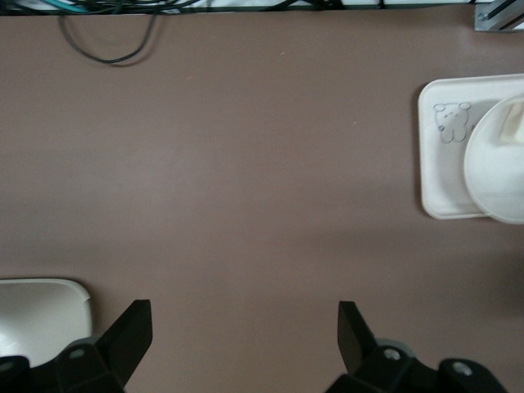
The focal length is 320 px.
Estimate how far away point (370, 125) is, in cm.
51.5
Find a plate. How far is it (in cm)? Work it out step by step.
Location: (494, 163)
Edge pixels: (494, 106), (494, 218)
Size in pixels = 218 - 106 = 112 px
Actual size ~ 17.8 cm
Distance from the camera = focal length * actual size / size in pixels = 320 * 17.8 / 112 = 50.9 cm
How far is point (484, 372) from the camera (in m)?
0.094
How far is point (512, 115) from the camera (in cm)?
50.2
